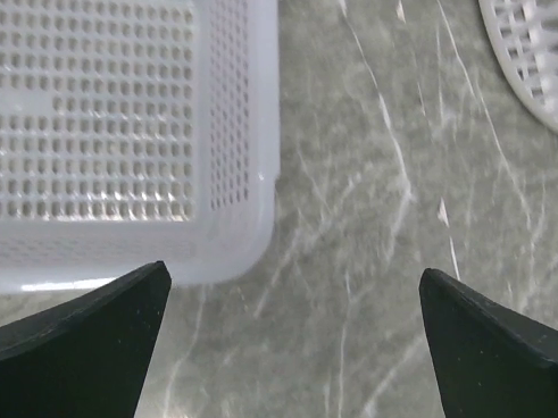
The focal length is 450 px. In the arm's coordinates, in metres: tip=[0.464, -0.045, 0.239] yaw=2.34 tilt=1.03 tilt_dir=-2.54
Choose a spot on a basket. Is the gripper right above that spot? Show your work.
Basket: pixel (113, 72)
Going straight down, the gripper lands at: (230, 277)
Offset right in the picture ~ -0.099 m
Offset up in the picture ~ 0.161 m
Picture right, in the arm's axes = (cos(yaw), sin(yaw)) = (cos(2.34), sin(2.34)) = (-0.696, 0.718)
Picture up, in the arm's axes = (-sin(yaw), cos(yaw)) = (-0.718, -0.696)
Move = offset right * picture right + offset up * picture up = -0.099 * (-0.696, 0.718) + 0.161 * (-0.718, -0.696) = (-0.047, -0.183) m
New position = tip + move = (0.464, -0.045) + (-0.047, -0.183) = (0.417, -0.228) m
Distance to move = sqrt((-0.047)**2 + (-0.183)**2) = 0.189 m
Lined up (within 0.02 m)? 0.189 >= 0.02, so no
